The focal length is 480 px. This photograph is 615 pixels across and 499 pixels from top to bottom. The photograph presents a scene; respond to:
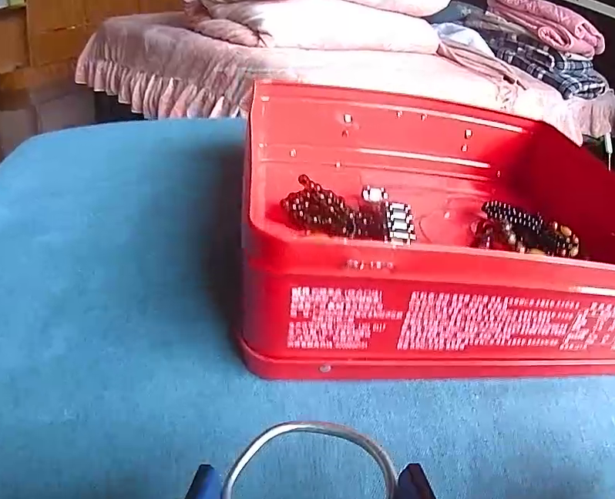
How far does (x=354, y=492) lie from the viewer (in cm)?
14.9

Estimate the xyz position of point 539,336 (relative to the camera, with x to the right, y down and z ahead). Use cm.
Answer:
(10.2, 3.4, 18.8)

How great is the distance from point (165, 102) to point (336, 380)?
51.75 inches

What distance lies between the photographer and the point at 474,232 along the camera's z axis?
31.5cm

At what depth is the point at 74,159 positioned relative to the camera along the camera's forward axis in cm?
36.9

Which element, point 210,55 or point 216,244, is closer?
point 216,244

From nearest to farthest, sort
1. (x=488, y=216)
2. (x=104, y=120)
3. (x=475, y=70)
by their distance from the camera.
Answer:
(x=488, y=216) → (x=475, y=70) → (x=104, y=120)

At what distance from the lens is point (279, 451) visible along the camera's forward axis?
0.530 ft

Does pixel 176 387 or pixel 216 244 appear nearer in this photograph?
pixel 176 387

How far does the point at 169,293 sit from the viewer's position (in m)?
0.23

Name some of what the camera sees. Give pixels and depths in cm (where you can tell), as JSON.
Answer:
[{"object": "thin silver wire bangle", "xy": [310, 496]}, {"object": "blue tablecloth", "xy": [1, 330], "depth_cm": 19.9}]

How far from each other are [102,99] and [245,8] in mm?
1221

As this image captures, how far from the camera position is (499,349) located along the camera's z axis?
191mm

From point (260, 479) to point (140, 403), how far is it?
0.06m

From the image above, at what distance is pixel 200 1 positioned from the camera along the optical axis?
1.26 meters

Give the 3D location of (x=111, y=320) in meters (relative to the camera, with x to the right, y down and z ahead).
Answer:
(-0.094, 0.031, 0.211)

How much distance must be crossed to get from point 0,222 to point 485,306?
306mm

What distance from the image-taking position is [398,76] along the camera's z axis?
106.9 cm
